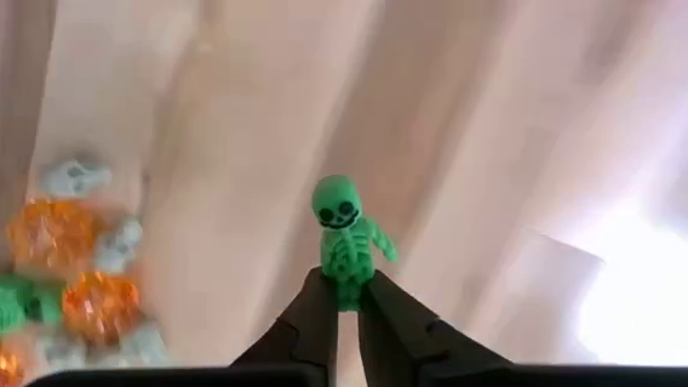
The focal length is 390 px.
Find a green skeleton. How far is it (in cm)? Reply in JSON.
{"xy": [7, 302], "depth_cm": 13.0}
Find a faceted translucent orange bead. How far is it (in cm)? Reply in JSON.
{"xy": [102, 313], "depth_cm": 14.2}
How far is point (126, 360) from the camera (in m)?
0.15
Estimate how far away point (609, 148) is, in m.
0.15
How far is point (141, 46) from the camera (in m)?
0.12
